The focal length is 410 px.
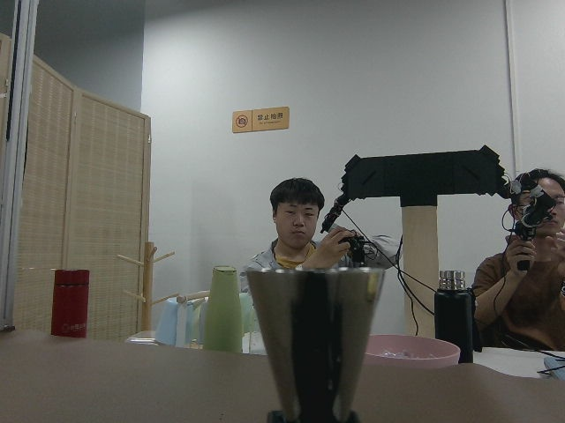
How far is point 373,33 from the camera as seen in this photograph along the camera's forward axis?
2602mm

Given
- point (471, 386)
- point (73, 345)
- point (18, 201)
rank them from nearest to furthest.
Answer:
point (471, 386) < point (73, 345) < point (18, 201)

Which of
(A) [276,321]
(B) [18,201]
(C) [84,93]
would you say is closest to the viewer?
(A) [276,321]

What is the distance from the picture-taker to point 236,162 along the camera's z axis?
2772 millimetres

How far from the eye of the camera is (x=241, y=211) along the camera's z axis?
8.930 ft

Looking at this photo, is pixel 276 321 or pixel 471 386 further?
pixel 471 386

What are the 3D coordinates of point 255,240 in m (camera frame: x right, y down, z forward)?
(-0.178, 0.172, 2.671)

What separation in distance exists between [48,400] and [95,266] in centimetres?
144.9

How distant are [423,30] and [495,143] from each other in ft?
2.71

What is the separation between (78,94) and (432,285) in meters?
1.54

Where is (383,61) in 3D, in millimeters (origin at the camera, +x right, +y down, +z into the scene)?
(628, -954, 2564)

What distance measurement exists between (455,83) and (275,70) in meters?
1.13

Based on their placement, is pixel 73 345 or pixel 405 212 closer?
pixel 73 345

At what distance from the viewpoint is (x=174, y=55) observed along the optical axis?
118.57 inches

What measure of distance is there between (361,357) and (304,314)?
0.03 m

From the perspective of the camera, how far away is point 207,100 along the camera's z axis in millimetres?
2888

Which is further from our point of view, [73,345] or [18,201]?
[18,201]

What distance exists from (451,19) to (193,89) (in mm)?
1741

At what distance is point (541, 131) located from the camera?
7.442ft

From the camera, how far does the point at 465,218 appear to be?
232.6cm

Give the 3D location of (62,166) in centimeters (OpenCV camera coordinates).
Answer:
(-86.2, -18.6, 160.2)

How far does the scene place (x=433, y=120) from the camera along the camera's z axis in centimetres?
244.2

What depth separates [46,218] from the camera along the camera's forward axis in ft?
4.98
